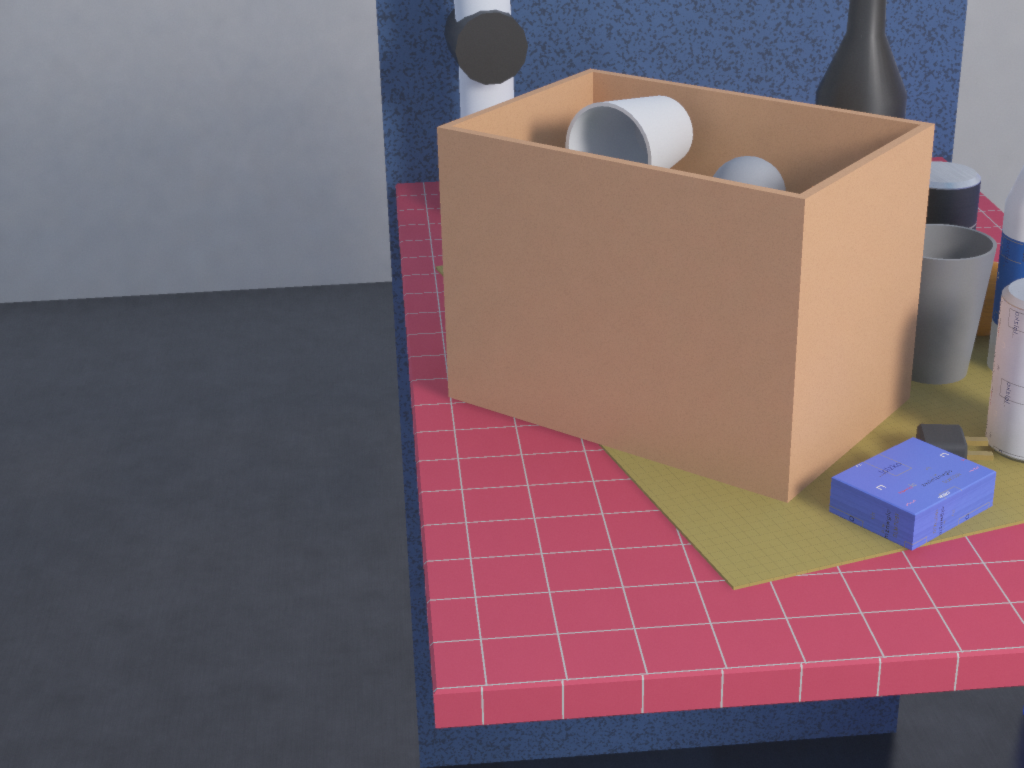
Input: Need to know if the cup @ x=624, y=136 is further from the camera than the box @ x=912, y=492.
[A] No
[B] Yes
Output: B
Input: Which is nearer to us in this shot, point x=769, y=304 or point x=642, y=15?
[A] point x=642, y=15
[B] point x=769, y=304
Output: B
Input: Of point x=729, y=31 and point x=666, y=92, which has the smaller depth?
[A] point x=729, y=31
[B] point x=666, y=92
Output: B
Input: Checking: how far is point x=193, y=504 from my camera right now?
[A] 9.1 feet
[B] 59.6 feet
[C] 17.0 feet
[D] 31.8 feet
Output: A
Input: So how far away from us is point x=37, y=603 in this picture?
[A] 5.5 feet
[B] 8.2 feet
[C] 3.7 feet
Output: B
